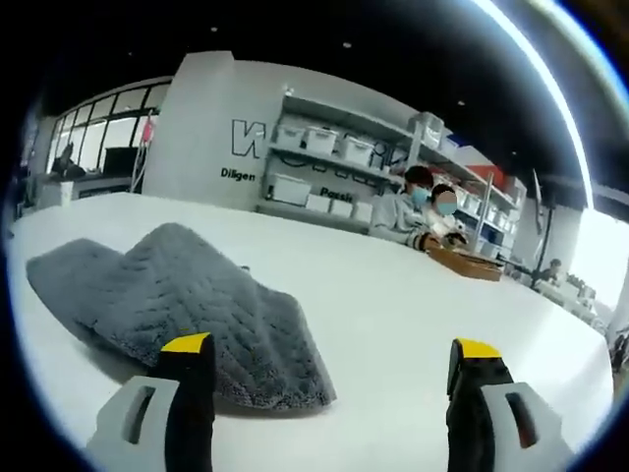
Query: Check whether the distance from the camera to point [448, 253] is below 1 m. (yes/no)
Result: yes
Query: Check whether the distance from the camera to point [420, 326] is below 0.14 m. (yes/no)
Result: no
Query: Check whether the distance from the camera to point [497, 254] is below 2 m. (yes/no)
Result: no
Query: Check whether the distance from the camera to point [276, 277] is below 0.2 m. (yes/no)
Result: no
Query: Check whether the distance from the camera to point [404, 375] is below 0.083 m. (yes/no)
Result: no
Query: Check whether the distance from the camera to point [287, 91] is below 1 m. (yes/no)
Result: no
